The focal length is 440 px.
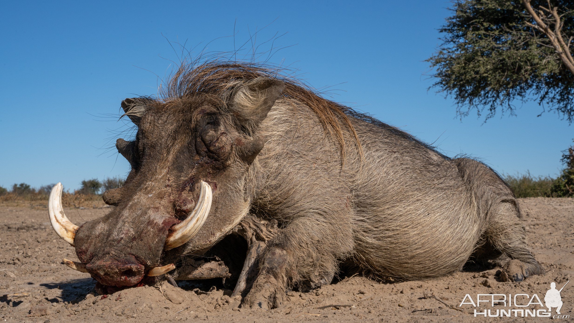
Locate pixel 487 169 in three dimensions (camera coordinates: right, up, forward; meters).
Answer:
(2.09, -0.08, 4.62)

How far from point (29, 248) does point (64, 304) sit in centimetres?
304

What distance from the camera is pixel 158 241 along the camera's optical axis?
2521 millimetres

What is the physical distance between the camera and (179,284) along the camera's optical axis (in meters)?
3.88

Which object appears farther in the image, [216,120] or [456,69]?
[456,69]

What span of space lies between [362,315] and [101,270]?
5.07 ft

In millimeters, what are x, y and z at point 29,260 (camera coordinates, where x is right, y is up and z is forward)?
(-2885, -1114, 4988)

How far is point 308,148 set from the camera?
11.1 feet

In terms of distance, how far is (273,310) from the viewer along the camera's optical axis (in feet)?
8.96

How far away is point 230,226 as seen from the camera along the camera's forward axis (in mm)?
2990

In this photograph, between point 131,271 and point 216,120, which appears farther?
point 216,120

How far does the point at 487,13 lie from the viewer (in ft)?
50.2

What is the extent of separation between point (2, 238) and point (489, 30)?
15172 millimetres

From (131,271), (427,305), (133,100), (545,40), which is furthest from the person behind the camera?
(545,40)

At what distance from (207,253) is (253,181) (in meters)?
0.70

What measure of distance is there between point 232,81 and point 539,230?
17.6ft

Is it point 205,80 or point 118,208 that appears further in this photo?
point 205,80

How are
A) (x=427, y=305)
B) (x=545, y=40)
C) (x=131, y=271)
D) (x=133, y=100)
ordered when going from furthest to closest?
(x=545, y=40) > (x=133, y=100) > (x=427, y=305) > (x=131, y=271)

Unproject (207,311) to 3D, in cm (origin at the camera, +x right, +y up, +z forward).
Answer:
(-49, -93, 276)

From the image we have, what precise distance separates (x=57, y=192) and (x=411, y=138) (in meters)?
3.16

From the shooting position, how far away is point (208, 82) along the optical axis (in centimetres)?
343

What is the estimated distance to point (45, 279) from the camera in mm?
4223

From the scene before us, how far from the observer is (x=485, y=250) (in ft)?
14.5
